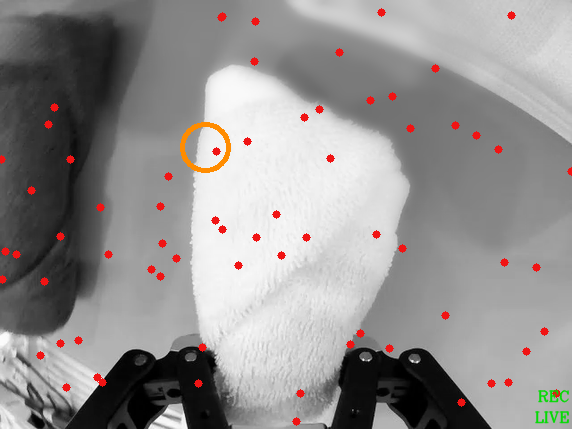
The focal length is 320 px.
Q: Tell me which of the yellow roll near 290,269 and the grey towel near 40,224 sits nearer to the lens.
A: That would be the yellow roll.
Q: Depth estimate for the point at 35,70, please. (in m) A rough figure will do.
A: Its depth is about 0.11 metres.
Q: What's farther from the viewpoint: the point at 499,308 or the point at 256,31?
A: The more distant is the point at 499,308.
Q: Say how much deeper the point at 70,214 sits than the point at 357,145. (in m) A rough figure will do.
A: Depth difference is 0.07 metres.
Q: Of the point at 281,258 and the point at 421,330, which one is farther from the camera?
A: The point at 421,330, it's more distant.
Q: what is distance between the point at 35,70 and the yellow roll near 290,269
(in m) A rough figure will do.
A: I'd say 0.15 metres.
